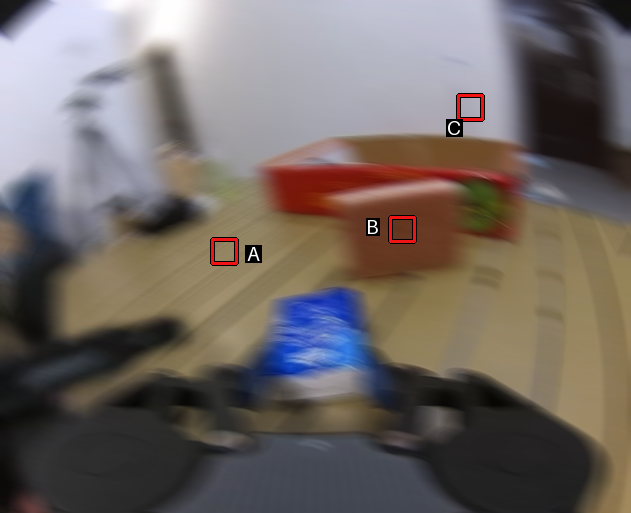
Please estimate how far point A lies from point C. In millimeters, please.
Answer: 1390
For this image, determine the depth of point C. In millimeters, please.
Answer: 1080
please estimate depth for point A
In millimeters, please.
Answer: 350
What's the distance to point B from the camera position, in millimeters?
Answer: 217
